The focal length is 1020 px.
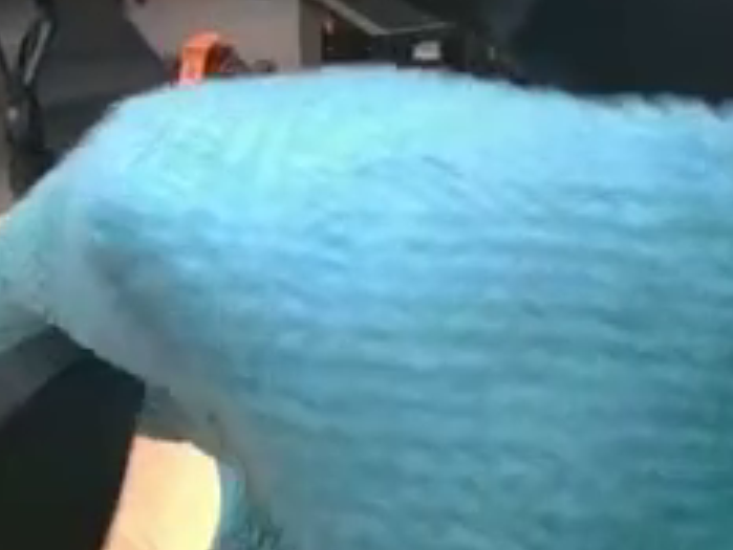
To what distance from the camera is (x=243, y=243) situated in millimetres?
67

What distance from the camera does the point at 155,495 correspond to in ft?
1.487

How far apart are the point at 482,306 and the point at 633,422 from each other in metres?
0.012

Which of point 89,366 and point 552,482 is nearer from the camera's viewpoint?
point 552,482

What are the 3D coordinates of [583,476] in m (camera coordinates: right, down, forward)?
(0.014, 0.013, 0.067)

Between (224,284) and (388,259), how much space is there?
0.011 m

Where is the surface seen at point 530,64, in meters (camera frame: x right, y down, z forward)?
(0.014, -0.018, 0.088)

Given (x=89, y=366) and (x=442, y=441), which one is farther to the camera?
(x=89, y=366)

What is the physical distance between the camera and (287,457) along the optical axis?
0.227 feet

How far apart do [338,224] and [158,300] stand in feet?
0.045

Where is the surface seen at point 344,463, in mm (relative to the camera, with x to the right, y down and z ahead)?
(-1, 12, 68)

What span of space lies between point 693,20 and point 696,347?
0.025 metres

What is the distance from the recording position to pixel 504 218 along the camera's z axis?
0.066 m

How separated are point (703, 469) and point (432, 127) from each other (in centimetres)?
2.9

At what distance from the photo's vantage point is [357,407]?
0.219ft

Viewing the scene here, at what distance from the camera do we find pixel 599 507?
0.067m

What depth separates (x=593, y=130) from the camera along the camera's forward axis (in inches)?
2.71

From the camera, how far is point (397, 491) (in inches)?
2.65

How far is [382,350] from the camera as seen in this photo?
6.6 cm
